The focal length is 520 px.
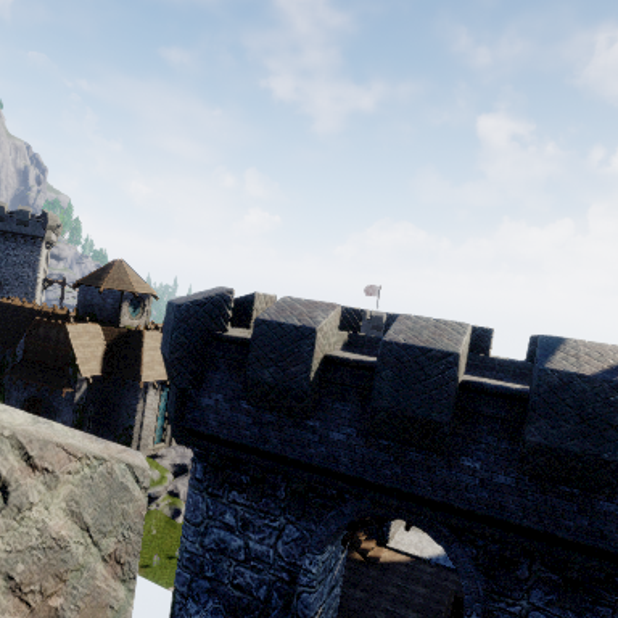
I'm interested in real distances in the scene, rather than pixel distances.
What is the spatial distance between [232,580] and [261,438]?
3460 millimetres

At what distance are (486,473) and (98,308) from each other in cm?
3425

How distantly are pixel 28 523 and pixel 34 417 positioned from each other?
201 millimetres

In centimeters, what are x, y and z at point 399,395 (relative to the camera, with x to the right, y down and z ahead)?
(154, 152, 900)

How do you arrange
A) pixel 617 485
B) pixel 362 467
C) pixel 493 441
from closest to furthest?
pixel 617 485
pixel 493 441
pixel 362 467

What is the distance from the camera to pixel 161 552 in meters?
31.6

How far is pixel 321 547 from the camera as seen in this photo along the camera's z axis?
34.0 ft

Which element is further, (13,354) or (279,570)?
(13,354)

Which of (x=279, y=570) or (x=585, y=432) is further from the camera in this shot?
(x=279, y=570)

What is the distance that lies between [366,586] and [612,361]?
33.8 feet

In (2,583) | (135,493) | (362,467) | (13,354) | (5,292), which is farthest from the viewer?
(5,292)

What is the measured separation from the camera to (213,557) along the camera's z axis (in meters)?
11.3

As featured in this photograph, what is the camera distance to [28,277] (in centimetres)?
5812

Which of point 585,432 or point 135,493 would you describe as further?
point 585,432

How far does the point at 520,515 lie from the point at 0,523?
9.33 m

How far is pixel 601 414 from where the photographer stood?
26.0 ft

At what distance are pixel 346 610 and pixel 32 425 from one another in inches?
587

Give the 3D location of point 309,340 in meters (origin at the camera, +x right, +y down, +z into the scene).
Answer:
(-0.02, 0.62, 9.66)

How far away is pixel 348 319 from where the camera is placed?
20.6 m

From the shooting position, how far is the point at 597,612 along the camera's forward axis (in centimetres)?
867

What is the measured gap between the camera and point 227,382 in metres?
10.8

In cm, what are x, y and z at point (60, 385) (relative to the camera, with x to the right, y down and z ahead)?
(-1663, 519, 3322)

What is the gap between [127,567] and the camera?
4.10 ft
